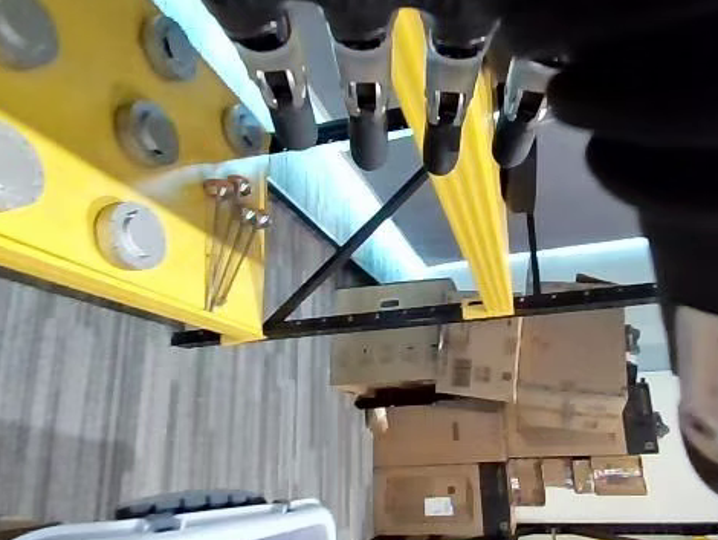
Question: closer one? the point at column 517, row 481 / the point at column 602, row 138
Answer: the point at column 602, row 138

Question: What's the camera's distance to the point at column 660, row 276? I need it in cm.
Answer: 11.5 centimetres

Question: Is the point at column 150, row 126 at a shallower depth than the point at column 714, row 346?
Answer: no

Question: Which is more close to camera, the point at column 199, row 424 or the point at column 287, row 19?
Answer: the point at column 287, row 19

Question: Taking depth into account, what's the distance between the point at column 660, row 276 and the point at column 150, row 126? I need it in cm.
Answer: 60.1 centimetres

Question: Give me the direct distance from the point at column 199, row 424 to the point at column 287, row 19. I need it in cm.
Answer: 82.4 centimetres

